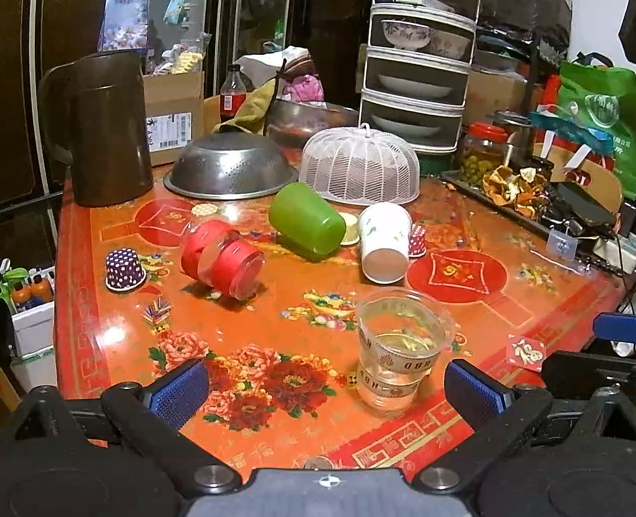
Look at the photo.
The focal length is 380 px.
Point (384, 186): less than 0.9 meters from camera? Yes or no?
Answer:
Yes
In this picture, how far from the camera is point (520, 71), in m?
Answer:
Close to 0.956 meters.
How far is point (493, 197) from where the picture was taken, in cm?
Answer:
Approximately 66.6 centimeters.
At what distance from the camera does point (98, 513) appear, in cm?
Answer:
Around 4.2 centimeters.
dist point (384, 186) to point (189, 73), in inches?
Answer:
About 18.4 inches.
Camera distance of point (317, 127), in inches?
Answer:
Approximately 34.5 inches.
